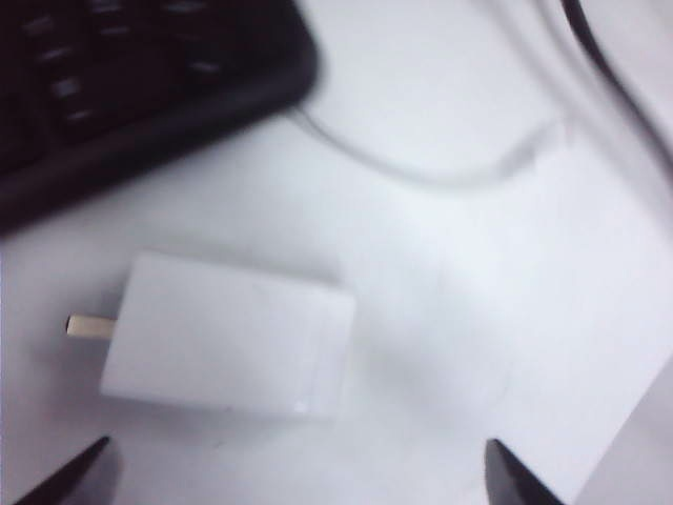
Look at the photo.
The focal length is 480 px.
Of the spot at (51, 314) and the spot at (544, 332), the more distant from the viewpoint is the spot at (544, 332).
In camera coordinates, the spot at (611, 409) has a depth of 0.184 m.
The depth offset of the spot at (551, 215) relative to the spot at (390, 459) is 0.026 m.
From the viewpoint of this photo, the spot at (588, 439) is 0.180 m away.
Straight-line distance, the spot at (390, 459) to the spot at (588, 439): 0.077 m.
Taking depth into account, the spot at (233, 61) and the spot at (544, 332) are 0.147 m apart.
The straight-line distance between the spot at (51, 314) and the spot at (611, 409) is 0.204 m.
Seen from the camera, the spot at (233, 61) lies at a depth of 0.145 m.
